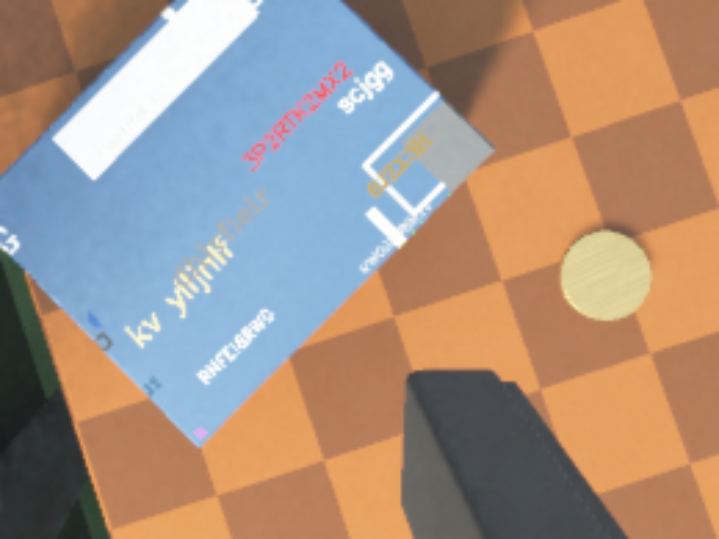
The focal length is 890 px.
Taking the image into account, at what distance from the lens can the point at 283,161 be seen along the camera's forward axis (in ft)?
0.680

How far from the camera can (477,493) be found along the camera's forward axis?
83 millimetres

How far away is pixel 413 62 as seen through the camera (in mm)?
256

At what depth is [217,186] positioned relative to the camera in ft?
0.676

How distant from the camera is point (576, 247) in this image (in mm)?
265

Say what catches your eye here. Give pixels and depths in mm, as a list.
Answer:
- box [230, 181]: 206 mm
- coin [604, 275]: 267 mm

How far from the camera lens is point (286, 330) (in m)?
0.212

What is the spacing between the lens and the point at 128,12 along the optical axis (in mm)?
243
